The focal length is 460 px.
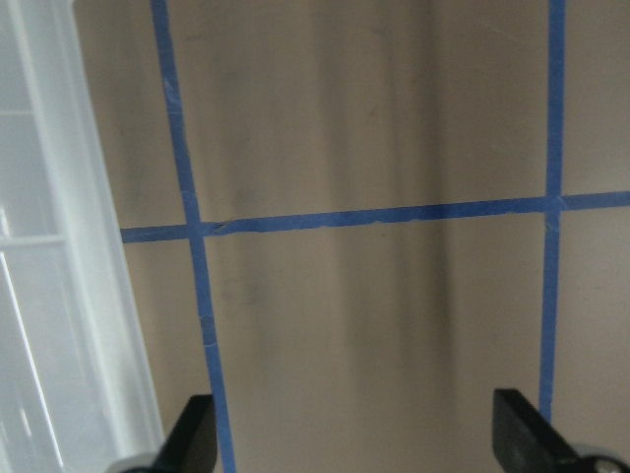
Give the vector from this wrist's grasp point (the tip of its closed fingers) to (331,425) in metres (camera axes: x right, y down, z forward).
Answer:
(-0.001, 0.082, 0.179)

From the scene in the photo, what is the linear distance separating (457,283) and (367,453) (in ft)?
0.486

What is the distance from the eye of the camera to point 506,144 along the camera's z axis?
28.6 centimetres

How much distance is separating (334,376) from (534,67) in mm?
241

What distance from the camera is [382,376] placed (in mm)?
329

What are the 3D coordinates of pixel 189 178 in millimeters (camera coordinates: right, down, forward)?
(-83, -37, 297)

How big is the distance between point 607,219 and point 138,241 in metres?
0.309

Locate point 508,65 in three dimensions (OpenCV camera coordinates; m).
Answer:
(0.115, -0.103, 0.275)

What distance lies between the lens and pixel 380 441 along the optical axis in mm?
342

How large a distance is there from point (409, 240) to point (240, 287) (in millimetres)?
119

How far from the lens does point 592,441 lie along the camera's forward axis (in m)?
0.337

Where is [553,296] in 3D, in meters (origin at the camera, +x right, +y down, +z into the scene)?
(0.160, 0.040, 0.310)

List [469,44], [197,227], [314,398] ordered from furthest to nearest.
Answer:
[314,398], [197,227], [469,44]

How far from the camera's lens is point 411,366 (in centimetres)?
32.6

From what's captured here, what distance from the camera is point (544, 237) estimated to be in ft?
0.985

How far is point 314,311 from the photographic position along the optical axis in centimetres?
31.8

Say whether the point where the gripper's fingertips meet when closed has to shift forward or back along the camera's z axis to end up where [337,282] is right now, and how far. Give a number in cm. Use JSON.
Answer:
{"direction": "forward", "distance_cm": 15.2}

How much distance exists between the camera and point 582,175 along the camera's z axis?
0.290 metres

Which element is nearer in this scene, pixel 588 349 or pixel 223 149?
pixel 223 149

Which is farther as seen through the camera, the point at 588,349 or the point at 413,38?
the point at 588,349

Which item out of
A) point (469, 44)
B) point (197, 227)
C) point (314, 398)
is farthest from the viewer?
point (314, 398)

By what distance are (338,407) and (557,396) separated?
158 mm

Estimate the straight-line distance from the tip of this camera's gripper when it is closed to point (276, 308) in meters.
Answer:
0.163

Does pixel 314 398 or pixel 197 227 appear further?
pixel 314 398

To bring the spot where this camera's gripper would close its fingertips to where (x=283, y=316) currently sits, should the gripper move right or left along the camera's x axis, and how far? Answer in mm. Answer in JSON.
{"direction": "left", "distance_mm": 35}

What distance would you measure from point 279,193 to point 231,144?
4.3 cm

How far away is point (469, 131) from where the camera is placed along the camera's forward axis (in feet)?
0.936
